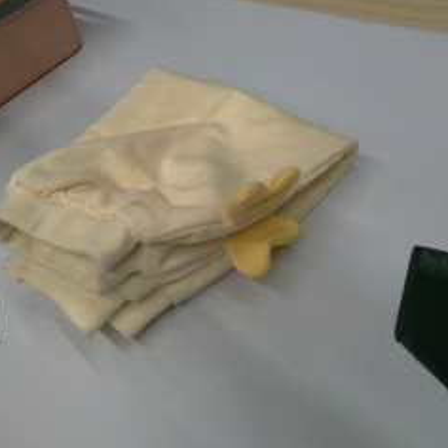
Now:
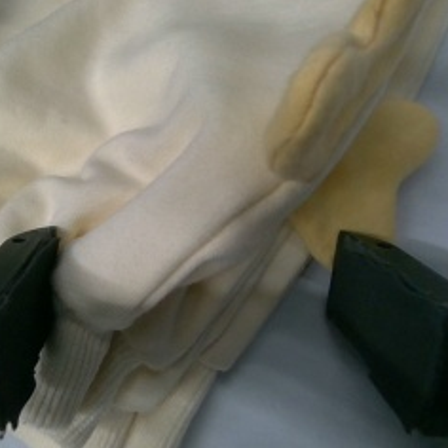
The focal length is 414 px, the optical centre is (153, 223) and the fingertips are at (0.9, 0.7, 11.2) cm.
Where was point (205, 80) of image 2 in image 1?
[212, 182]
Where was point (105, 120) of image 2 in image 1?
[162, 178]
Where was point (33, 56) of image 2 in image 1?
[140, 143]
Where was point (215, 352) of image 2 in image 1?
[175, 288]
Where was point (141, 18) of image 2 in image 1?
[194, 146]
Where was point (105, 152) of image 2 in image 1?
[159, 189]
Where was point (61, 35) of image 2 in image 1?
[155, 140]
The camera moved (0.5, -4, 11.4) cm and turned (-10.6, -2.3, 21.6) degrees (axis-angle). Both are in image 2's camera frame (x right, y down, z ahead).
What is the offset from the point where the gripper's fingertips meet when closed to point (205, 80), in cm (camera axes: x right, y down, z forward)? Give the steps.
Match in image 1: (212, 182)
Lens distortion: small
Without the rotation = (212, 182) rotated by (10.6, 2.3, -21.6) degrees = (197, 80)
Parallax in x = 197 - 205 = -8 px, too small to triangulate
Estimated depth ≈ 8.0 cm
Right of the camera = (x - centre x) * depth / focal length = (205 - 153) * 8.0 / 414 = 1.0 cm
Down from the camera = (y - centre y) * depth / focal length = (80 - 223) * 8.0 / 414 = -2.8 cm
From the fingertips = (right, down, depth) - fingertips = (1.0, -2.8, 8.0) - (0.9, 0.7, 11.2) = (0.1, -3.5, -3.2) cm
Between the fingers? no
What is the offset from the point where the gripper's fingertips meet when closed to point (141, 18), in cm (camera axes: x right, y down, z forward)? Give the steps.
Match in image 1: (194, 146)
Lens distortion: small, but the shift is too small to rely on once the turn is undone
Estimated depth ≈ 11.4 cm
Right of the camera = (x - centre x) * depth / focal length = (141 - 153) * 11.4 / 414 = -0.3 cm
Down from the camera = (y - centre y) * depth / focal length = (18 - 223) * 11.4 / 414 = -5.6 cm
From the fingertips = (right, down, depth) - fingertips = (-0.3, -5.6, 11.4) - (0.9, 0.7, 11.2) = (-1.2, -6.3, 0.2) cm
Between the fingers? no
